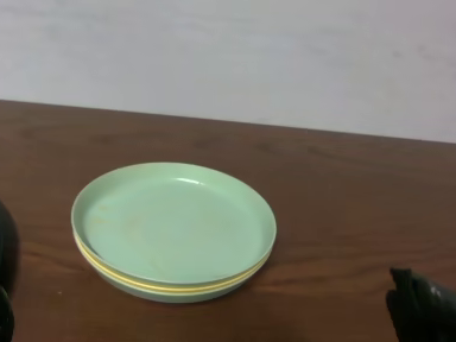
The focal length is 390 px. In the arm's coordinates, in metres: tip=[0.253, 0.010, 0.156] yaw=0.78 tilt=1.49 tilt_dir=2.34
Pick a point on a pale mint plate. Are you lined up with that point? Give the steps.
Pale mint plate: at (173, 225)
Spot straight below the gripper: below the picture
Offset right in the picture ≈ -0.005 m
Offset up in the picture ≈ 0.233 m
Picture right, in the arm's axes = (cos(yaw), sin(yaw)) = (cos(0.78), sin(0.78)) = (0.711, 0.703)
Picture up, in the arm's axes = (-sin(yaw), cos(yaw)) = (-0.703, 0.711)
Move = offset right * picture right + offset up * picture up = -0.005 * (0.711, 0.703) + 0.233 * (-0.703, 0.711) = (-0.167, 0.162) m
Target = tip + move = (0.253, 0.010) + (-0.167, 0.162) = (0.086, 0.172) m
Distance to move = sqrt((-0.167)^2 + 0.162^2) = 0.233 m
Lined up (within 0.02 m)? 0.233 >= 0.02, so no
